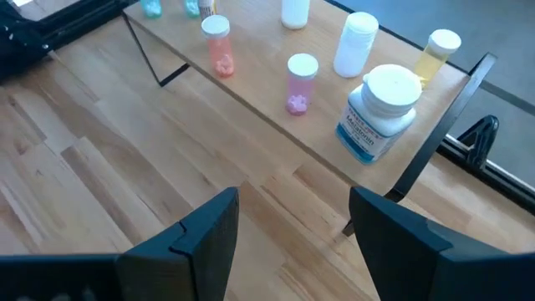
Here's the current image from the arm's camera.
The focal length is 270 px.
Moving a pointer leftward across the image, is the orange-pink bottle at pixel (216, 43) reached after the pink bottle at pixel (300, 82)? Yes.
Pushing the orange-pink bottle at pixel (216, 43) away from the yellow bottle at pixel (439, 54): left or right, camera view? Left.
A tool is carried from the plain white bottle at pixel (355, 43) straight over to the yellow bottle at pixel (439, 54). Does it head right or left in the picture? Right.
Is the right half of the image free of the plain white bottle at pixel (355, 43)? No.
